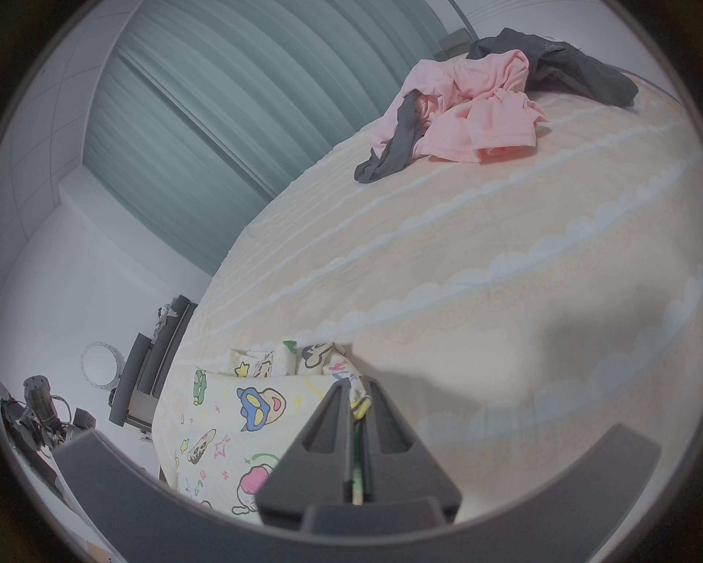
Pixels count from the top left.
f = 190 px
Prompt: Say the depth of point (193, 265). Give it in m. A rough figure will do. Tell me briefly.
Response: Somewhere near 2.0 m.

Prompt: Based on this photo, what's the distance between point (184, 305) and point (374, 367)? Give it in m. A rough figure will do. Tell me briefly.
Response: Roughly 2.6 m in a straight line.

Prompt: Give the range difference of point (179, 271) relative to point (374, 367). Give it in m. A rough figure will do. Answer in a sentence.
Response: Point (179, 271) is 1.7 m farther back.

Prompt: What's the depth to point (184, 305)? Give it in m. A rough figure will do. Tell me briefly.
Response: Estimated at 1.8 m.

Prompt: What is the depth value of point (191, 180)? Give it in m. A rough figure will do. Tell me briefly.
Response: Somewhere near 1.3 m.

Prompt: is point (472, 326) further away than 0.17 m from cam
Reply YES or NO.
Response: NO.

